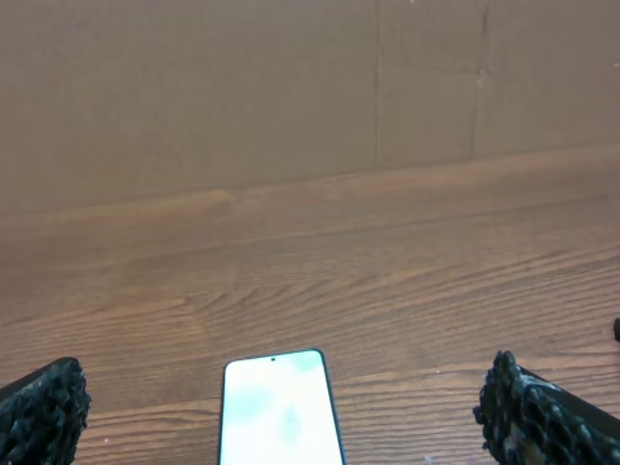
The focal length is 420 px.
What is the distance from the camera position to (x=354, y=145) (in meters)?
0.614

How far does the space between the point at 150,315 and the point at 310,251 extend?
0.573ft

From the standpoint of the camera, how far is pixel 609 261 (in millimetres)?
399

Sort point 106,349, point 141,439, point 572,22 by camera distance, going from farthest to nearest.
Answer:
point 572,22
point 106,349
point 141,439

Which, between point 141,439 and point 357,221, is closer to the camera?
point 141,439

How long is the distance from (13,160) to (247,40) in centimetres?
36.7

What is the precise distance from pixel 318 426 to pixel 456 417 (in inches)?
3.48

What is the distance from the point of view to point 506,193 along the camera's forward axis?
1.749ft

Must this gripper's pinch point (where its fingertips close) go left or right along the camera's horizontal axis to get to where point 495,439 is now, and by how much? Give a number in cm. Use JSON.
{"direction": "right", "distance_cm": 4.7}

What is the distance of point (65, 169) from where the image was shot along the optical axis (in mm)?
580

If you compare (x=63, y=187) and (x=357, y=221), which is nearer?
(x=357, y=221)

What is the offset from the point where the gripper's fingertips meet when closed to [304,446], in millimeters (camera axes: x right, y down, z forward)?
(1, 98, 162)

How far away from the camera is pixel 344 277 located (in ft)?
1.340

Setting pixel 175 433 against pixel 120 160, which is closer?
pixel 175 433

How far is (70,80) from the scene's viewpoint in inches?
20.79

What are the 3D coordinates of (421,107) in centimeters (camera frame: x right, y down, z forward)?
(15.7, -17.6, 60.0)

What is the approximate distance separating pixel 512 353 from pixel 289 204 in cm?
32.2

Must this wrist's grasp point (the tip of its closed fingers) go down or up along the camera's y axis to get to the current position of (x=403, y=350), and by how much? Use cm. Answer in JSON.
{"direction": "down", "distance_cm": 5.6}

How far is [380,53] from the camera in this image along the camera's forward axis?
0.559 meters

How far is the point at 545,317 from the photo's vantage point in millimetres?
343

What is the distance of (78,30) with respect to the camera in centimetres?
50.3

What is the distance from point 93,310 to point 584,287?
1.463ft

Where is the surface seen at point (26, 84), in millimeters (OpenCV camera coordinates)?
(-367, -192, 523)

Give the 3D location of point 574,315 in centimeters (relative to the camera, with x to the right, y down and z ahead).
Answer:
(21.1, 6.7, 34.2)

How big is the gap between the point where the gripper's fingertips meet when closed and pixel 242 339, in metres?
0.262

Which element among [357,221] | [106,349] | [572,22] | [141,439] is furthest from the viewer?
[572,22]

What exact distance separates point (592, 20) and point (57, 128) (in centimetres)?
73.4
